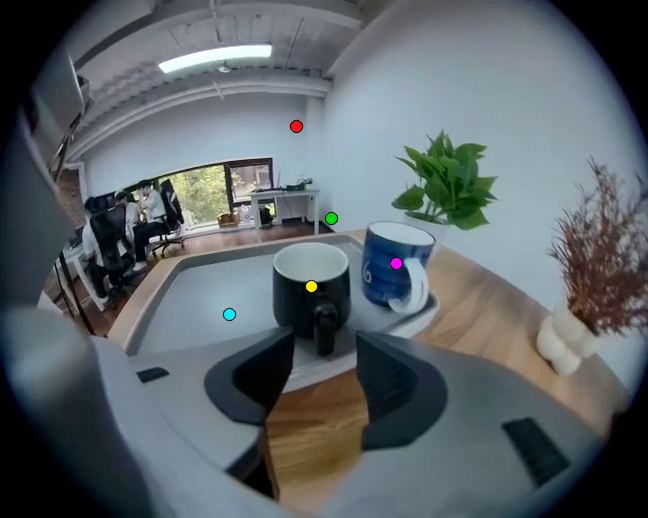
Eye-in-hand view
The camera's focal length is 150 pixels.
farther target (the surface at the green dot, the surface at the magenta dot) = The surface at the green dot.
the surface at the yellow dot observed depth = 5.1 inches.
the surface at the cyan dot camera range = 6.6 inches.
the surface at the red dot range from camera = 88.6 inches.
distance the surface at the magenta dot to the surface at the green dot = 88.9 inches.
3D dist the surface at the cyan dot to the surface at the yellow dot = 4.9 inches.
